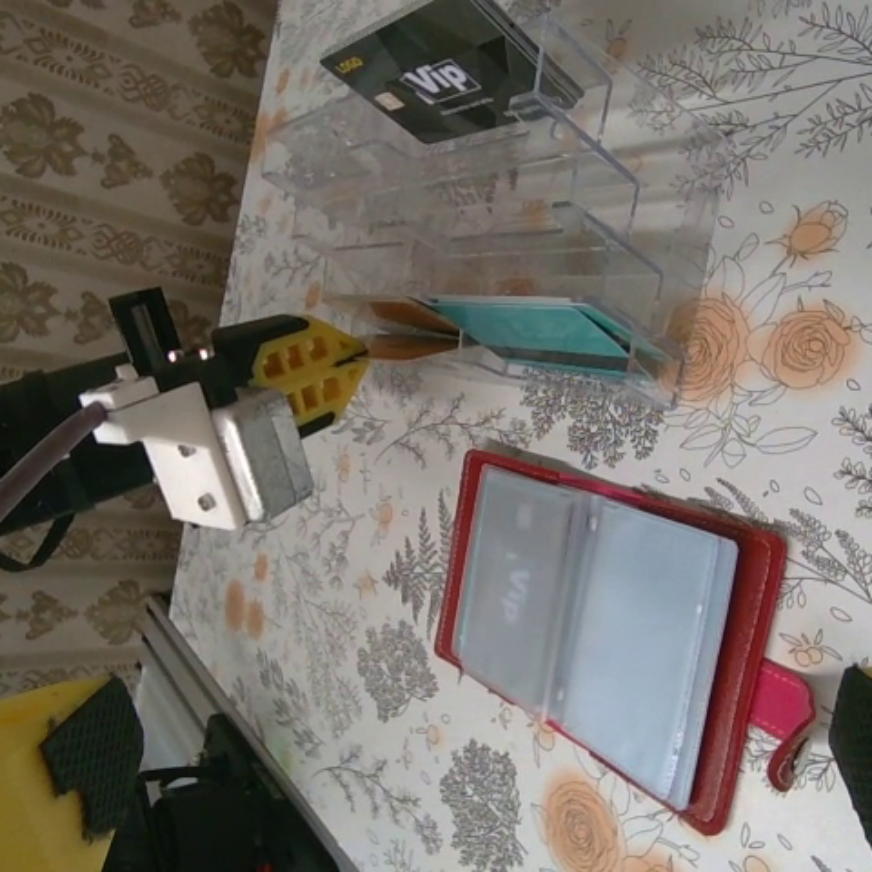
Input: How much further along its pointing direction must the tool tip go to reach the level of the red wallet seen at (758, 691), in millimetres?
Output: Approx. 102 millimetres.
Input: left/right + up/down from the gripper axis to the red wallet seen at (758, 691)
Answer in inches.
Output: Move 3.6 inches to the right and 4.0 inches down.
